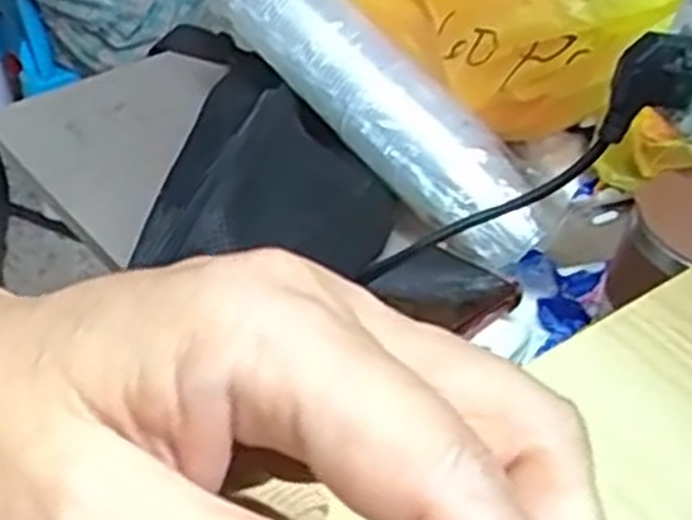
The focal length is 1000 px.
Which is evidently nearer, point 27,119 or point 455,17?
point 455,17

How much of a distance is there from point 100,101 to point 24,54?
2.099 ft

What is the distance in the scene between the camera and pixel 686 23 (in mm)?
498

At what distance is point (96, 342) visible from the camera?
150mm

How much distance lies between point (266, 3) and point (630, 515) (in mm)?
465

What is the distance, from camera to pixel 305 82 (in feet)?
2.166

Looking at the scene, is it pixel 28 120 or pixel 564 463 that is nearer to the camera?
pixel 564 463

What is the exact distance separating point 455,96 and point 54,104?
31.1cm

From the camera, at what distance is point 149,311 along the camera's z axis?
0.150m

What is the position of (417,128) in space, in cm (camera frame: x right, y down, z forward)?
(4.6, -8.4, 64.1)

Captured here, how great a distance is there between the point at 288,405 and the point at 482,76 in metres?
0.524

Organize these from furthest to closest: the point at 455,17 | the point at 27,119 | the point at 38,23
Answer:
1. the point at 38,23
2. the point at 27,119
3. the point at 455,17

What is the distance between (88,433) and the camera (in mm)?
146

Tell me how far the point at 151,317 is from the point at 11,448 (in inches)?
1.09

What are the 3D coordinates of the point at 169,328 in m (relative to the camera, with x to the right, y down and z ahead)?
(-0.026, 0.010, 0.147)

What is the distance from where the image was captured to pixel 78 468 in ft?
0.465

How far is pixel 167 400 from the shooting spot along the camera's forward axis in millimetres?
146

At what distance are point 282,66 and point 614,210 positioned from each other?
0.811 ft

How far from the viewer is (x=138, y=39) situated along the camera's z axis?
127.3cm

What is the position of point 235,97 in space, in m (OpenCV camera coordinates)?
(-0.074, -0.108, 0.675)

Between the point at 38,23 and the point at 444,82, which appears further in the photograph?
the point at 38,23

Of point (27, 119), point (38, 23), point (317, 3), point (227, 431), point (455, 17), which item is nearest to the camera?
point (227, 431)

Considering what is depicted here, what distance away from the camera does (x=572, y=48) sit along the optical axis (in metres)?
0.606
